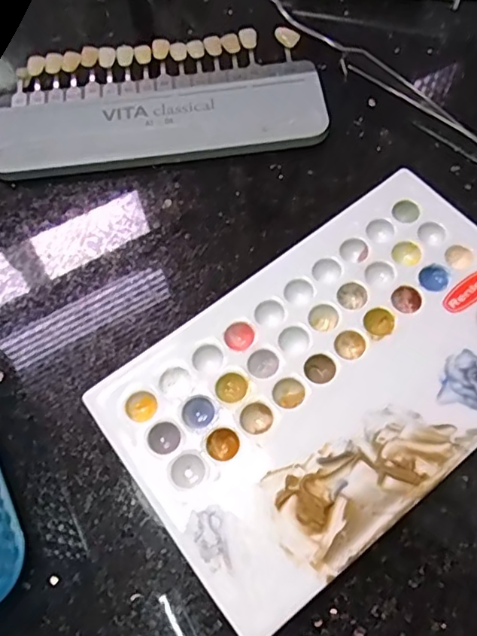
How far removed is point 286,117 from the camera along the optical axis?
0.241m

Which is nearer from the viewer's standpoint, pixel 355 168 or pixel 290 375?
pixel 290 375

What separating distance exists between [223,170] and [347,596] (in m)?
0.170

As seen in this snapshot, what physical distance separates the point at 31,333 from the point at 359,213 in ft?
0.439

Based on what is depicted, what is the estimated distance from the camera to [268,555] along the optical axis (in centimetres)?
15.8

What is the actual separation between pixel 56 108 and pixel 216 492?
0.187m

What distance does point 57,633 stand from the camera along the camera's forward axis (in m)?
0.161

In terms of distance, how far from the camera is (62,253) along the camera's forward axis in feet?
0.730

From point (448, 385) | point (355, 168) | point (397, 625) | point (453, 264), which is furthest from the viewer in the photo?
point (355, 168)

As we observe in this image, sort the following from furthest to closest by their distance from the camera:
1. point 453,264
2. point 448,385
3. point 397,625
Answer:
point 453,264 → point 448,385 → point 397,625

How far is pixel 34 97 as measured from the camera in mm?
255

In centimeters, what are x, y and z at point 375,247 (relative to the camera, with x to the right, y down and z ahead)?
(5.2, -2.7, 20.6)

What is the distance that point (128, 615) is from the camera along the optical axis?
6.41 inches

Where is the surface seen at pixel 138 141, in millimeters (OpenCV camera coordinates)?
(-44, -77, 240)

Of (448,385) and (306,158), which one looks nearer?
(448,385)

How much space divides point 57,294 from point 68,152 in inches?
2.69

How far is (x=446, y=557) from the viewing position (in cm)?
16.7

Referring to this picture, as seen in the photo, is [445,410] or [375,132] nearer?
[445,410]

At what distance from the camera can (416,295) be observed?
19.6 cm

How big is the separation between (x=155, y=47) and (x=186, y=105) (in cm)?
4.0

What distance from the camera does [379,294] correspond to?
0.197 metres

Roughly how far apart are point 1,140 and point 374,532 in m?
0.218

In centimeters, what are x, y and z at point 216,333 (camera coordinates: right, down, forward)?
(-0.8, 0.6, 19.1)
